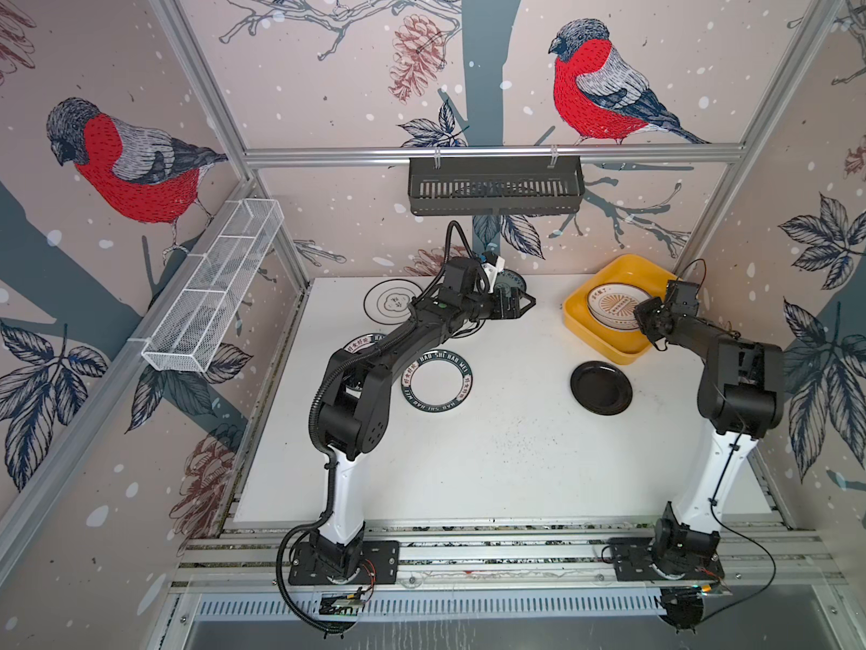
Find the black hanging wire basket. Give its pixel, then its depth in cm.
(467, 186), 107.8 cm
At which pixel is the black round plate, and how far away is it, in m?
(598, 385), 0.968 m
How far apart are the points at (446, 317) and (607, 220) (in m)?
0.661
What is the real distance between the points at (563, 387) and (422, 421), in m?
0.356
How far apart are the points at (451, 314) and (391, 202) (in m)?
0.498
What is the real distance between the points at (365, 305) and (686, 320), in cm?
82.2
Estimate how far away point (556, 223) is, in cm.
113.3
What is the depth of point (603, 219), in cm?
111.9
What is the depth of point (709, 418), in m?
0.587
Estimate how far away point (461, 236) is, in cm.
82.3
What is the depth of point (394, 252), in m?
1.200
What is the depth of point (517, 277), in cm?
122.4
